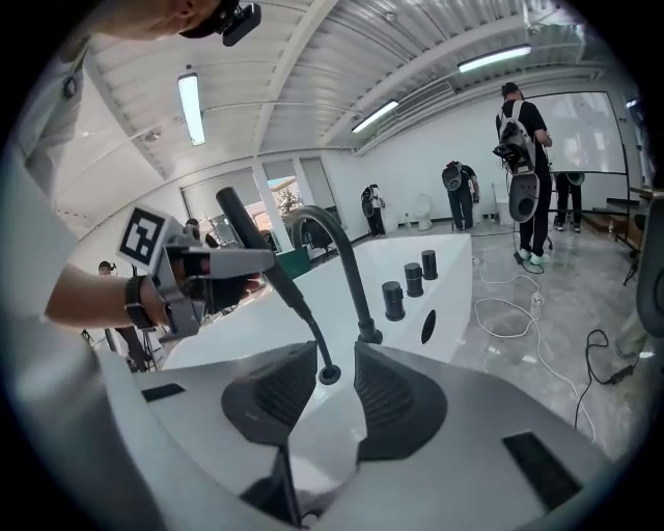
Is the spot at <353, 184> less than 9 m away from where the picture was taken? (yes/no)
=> yes
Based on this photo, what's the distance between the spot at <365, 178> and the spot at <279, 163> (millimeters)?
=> Just about 2643 mm.
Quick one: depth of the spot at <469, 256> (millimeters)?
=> The depth is 658 mm.
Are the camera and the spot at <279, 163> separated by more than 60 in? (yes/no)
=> yes
